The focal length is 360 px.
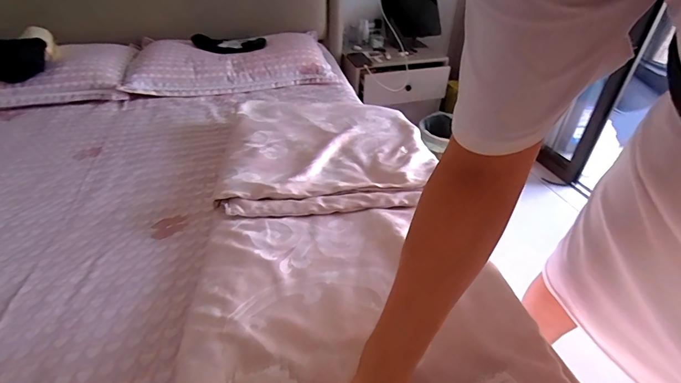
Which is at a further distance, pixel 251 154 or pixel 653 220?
pixel 251 154

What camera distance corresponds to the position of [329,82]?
45.03 inches

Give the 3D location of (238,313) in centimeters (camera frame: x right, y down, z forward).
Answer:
(-13.5, 16.1, 46.8)

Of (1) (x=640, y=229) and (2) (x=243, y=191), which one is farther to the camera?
(2) (x=243, y=191)

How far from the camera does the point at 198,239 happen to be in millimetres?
640

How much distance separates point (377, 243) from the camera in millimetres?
598

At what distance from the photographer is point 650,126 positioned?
0.445 m

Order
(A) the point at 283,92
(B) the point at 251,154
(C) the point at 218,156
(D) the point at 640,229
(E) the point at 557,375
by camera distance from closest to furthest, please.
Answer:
1. (E) the point at 557,375
2. (D) the point at 640,229
3. (B) the point at 251,154
4. (C) the point at 218,156
5. (A) the point at 283,92

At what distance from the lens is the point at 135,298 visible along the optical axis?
536 millimetres

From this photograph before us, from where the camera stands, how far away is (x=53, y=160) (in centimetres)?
76.3

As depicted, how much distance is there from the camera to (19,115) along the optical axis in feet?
2.812

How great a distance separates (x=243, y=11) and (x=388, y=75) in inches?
22.46

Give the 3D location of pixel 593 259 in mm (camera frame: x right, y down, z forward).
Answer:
(357, 96, 502)

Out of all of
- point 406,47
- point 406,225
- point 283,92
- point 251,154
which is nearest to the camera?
point 406,225

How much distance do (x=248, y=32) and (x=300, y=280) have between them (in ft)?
3.495

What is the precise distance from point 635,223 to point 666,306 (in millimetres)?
102

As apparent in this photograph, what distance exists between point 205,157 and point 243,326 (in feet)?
1.633

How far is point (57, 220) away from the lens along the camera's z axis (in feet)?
2.159

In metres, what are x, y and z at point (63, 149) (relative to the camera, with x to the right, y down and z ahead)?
(-0.619, -0.093, 0.794)

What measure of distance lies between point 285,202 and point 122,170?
38.6 centimetres

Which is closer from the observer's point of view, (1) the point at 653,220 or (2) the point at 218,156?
(1) the point at 653,220

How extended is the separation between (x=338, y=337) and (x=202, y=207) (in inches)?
15.99

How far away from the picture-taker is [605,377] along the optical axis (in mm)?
925
